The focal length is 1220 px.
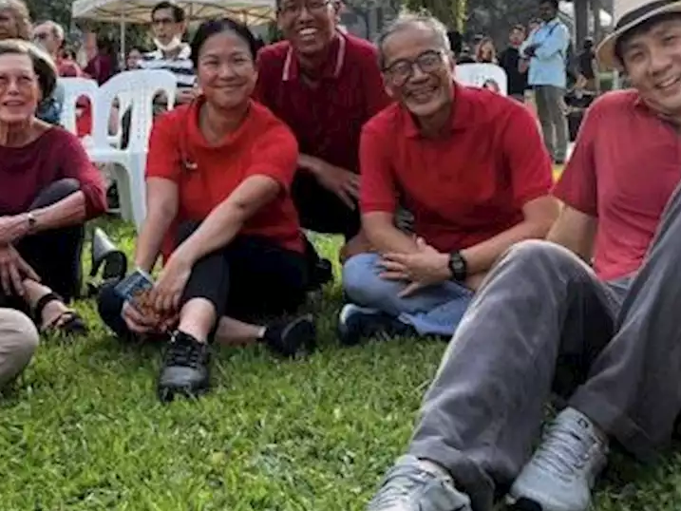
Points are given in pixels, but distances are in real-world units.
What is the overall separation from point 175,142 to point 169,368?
1.11 meters

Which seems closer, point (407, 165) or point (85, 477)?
point (85, 477)

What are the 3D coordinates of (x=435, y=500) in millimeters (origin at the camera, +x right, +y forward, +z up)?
(183, 2357, -472)

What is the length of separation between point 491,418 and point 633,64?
121 centimetres

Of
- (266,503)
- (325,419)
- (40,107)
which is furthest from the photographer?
(40,107)

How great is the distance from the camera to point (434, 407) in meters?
2.54

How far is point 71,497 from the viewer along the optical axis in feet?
10.1

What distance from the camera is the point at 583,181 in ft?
11.6

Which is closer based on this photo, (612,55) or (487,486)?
(487,486)

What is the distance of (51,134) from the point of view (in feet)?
17.8

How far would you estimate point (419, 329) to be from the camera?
15.1 feet

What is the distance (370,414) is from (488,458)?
1.15 meters

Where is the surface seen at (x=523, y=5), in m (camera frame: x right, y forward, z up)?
(9.02, 61.12, 12.34)

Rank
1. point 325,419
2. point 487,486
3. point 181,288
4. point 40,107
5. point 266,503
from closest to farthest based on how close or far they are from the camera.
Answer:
point 487,486 < point 266,503 < point 325,419 < point 181,288 < point 40,107

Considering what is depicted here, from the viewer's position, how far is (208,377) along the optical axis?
4071 mm

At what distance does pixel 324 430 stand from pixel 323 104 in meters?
2.17

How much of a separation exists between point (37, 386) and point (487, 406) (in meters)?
2.06

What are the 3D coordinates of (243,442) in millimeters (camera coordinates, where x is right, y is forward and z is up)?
(-276, 3459, -532)

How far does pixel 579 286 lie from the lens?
9.23 feet

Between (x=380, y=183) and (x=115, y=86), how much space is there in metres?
4.31

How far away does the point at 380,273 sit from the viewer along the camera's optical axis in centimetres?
467

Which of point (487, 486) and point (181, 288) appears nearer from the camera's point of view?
point (487, 486)

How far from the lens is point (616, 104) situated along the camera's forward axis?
3.44 meters
